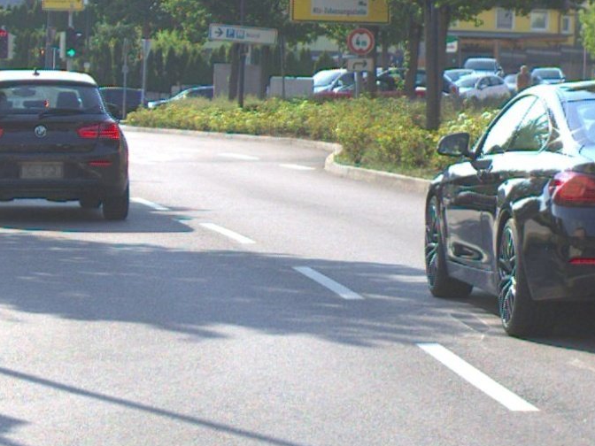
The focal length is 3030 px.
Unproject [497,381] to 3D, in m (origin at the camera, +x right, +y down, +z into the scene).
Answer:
(0.94, 0.74, 14.43)

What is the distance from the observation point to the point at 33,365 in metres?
14.8

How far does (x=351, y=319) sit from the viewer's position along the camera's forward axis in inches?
698

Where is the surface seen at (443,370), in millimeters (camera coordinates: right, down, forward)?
(711, 714, 14904)

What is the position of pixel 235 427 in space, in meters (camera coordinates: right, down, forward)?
(-0.25, 0.84, 12.47)

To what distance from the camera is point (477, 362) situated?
50.2ft

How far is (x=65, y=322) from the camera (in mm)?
17284

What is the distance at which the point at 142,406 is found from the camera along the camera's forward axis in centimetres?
1319

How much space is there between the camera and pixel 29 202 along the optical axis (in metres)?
28.2

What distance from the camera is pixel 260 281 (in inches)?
805

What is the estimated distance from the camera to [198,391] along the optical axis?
545 inches

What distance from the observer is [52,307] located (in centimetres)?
1844

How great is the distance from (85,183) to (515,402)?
15.0 meters
